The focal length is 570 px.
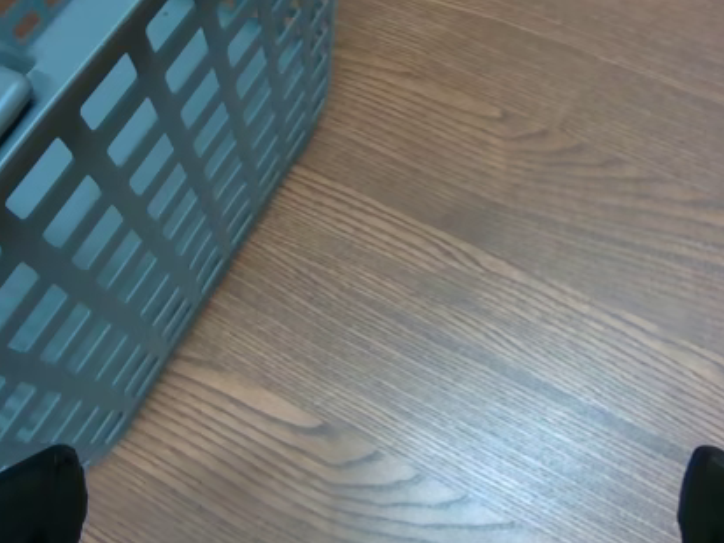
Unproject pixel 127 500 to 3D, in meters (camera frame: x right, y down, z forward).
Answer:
(-0.148, 0.145, 0.359)

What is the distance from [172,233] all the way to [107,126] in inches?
3.93

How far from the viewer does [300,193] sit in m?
0.43

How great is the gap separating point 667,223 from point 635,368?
0.12 m

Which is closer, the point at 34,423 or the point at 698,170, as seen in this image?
the point at 34,423

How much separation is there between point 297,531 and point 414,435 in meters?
0.09

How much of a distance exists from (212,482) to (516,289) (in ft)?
0.79

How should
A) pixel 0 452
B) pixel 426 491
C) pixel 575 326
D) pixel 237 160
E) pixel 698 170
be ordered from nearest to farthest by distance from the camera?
pixel 0 452, pixel 237 160, pixel 426 491, pixel 575 326, pixel 698 170

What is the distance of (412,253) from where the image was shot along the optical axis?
41.6 centimetres

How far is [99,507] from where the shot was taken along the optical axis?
0.36 m

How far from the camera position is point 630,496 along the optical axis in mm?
353

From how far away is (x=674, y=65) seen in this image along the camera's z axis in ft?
1.56

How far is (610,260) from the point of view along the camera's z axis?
41.3cm

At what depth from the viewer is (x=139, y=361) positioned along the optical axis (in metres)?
0.32

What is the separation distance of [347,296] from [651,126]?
28.3 cm

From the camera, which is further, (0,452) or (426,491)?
(426,491)

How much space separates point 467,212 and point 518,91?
4.80 inches

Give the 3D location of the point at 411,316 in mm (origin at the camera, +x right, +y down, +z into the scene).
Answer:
(35, 31, 399)

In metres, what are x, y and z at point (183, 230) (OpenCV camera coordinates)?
(-0.090, -0.021, 0.290)

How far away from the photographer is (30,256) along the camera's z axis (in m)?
0.18

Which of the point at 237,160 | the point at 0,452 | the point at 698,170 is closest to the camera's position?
the point at 0,452

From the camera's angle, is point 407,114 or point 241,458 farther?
point 407,114

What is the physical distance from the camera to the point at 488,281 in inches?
16.04
